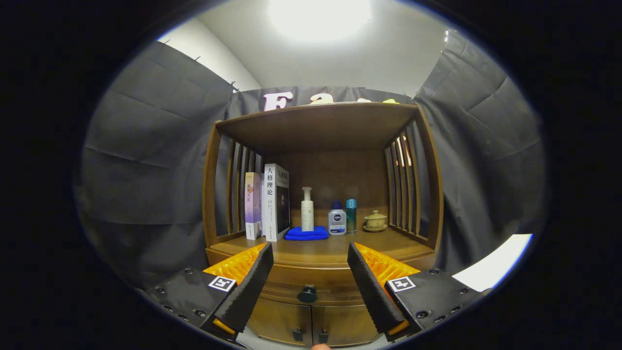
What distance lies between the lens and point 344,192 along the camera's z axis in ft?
2.10

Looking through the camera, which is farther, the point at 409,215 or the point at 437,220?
the point at 409,215

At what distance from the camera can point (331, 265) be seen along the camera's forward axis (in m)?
0.28

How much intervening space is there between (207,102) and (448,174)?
6.435 feet

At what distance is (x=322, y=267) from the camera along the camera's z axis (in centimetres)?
27.7

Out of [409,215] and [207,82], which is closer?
[409,215]

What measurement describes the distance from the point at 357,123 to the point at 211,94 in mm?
1388

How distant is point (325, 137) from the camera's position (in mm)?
525

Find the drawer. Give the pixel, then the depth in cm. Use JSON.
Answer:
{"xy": [311, 281], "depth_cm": 27.1}

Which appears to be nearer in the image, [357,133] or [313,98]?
[357,133]

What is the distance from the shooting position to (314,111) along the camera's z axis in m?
0.36

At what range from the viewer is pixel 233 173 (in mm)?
482

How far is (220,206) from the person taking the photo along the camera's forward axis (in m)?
0.85

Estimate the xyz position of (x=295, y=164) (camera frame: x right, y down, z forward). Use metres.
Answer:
(-0.085, -0.087, 0.680)

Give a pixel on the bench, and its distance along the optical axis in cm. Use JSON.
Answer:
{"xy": [335, 250], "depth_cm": 36.5}

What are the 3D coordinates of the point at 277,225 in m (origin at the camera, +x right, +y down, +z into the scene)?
(-0.113, 0.152, 0.459)

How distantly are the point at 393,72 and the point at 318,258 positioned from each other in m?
3.05

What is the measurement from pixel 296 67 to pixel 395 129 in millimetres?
2776

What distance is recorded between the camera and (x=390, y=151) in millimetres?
602
